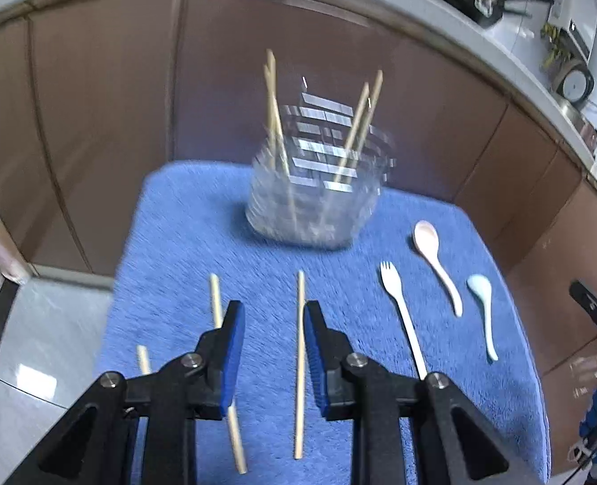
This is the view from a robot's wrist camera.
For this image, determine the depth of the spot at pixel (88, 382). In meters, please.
0.475 m
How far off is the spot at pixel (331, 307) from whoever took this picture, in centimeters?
28.3 cm
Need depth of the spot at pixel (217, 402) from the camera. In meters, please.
0.065 m
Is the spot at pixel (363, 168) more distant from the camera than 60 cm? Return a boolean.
false
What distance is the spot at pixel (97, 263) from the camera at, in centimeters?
54.5 cm
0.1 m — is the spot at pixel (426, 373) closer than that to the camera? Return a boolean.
false
